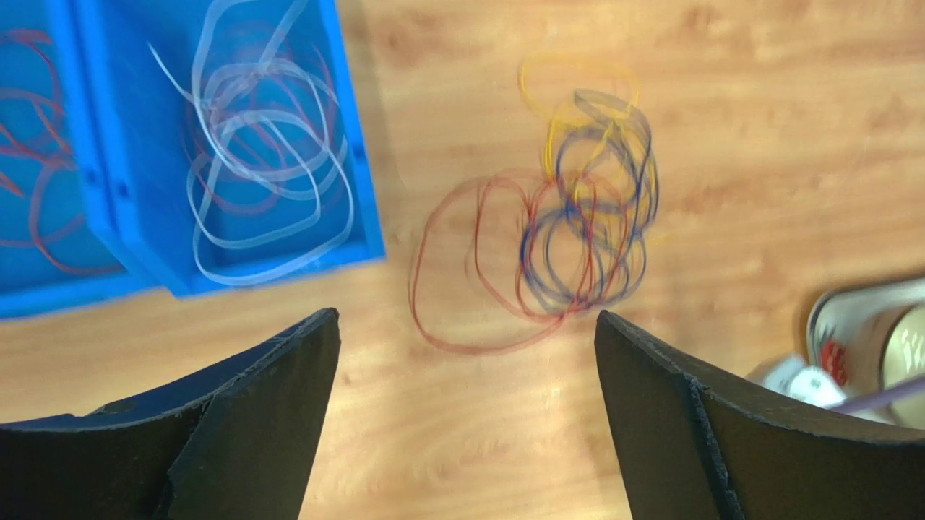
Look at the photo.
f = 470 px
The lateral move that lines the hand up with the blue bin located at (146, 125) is 219 mm to the left.
